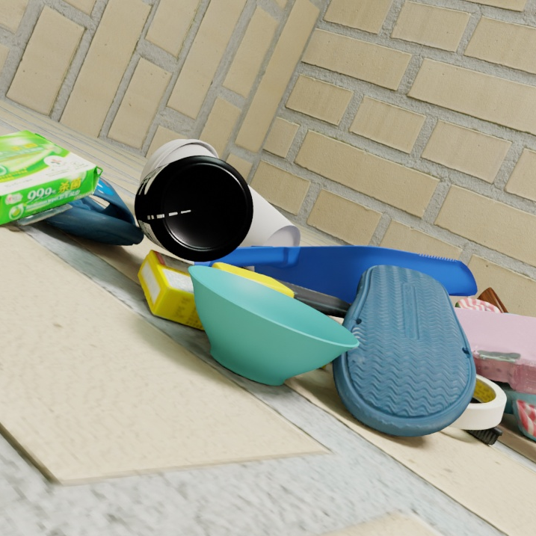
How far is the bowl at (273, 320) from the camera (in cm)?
45.2
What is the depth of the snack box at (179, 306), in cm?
54.0
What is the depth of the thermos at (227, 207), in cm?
93.4
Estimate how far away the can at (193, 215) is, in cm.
57.2
